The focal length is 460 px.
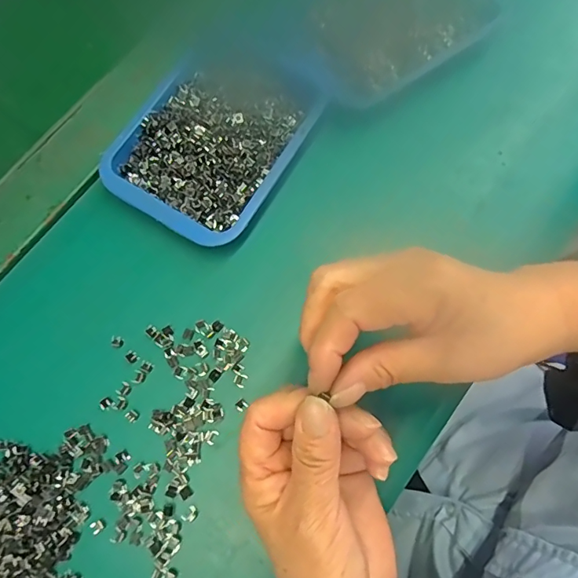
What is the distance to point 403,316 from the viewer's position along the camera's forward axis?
0.656 feet

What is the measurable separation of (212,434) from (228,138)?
0.202 meters

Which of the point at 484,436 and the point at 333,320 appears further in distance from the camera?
the point at 484,436

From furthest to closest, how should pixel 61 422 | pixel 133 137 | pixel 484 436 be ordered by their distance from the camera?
pixel 484 436 → pixel 133 137 → pixel 61 422

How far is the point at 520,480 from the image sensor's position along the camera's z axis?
354 mm

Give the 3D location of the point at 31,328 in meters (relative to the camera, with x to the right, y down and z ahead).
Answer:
(-0.179, 0.028, 0.322)

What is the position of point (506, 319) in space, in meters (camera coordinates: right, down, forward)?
(0.096, 0.013, 0.205)

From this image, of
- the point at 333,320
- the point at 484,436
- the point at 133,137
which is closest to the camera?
the point at 333,320

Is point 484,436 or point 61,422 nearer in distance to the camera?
point 61,422

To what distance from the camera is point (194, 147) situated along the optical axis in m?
0.330

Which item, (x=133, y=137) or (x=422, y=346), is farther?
(x=133, y=137)

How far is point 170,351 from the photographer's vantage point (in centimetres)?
31.0

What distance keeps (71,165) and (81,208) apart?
3.3cm

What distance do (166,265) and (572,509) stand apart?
0.962ft

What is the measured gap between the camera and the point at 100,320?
0.321m

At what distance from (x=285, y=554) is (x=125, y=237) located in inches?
9.38

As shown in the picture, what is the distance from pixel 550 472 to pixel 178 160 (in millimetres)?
324

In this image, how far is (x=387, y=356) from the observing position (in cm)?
21.0

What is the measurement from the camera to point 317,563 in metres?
0.204

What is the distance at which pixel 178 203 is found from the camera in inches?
12.63

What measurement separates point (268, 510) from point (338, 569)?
4.0 centimetres

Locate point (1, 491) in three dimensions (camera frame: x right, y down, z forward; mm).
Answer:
(-174, 123, 281)

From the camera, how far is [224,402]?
0.300 meters
